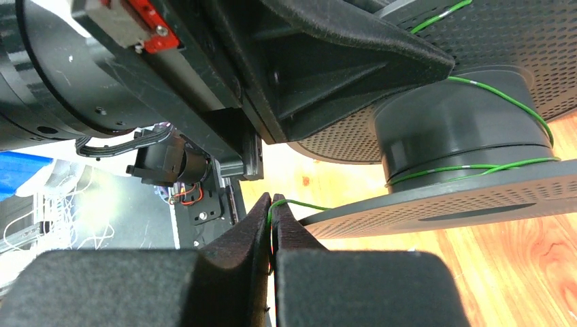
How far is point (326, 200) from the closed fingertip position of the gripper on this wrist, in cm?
29.4

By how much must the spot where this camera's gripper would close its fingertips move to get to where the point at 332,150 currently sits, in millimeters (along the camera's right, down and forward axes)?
(37, -27, 48)

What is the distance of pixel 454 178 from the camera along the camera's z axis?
0.125 meters

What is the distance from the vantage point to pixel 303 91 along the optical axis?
11.5 cm

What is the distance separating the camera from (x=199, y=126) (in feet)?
0.294

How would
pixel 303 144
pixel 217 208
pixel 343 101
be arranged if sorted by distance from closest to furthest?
1. pixel 343 101
2. pixel 303 144
3. pixel 217 208

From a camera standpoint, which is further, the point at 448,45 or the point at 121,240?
the point at 121,240

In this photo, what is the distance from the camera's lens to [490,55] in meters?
0.123

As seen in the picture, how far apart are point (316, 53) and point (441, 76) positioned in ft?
0.194

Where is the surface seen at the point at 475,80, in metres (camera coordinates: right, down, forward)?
(0.087, -0.037, 0.133)

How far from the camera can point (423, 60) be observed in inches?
4.41

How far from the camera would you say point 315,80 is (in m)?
0.115

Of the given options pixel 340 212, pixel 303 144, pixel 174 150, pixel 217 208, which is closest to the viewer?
pixel 340 212

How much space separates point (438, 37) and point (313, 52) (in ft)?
0.166

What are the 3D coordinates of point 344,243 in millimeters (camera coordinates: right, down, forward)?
(83, 115, 410)

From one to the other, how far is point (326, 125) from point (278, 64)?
0.037 metres

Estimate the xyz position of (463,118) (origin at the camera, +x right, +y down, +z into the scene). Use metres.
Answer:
(0.081, -0.019, 0.132)

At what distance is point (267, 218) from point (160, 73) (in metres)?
0.064

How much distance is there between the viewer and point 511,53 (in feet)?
0.402

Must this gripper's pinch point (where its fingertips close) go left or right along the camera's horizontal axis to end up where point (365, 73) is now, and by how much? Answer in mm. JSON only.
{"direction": "right", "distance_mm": 37}

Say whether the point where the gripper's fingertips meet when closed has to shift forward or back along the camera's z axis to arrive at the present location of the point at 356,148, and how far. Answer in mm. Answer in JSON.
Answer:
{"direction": "forward", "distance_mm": 49}

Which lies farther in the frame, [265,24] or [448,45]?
[448,45]

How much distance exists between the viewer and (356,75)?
112 mm

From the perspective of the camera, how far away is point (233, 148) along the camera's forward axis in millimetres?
108

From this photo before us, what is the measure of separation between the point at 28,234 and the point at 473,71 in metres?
0.958

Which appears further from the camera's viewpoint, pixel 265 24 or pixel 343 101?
pixel 343 101

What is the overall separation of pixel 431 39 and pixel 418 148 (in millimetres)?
49
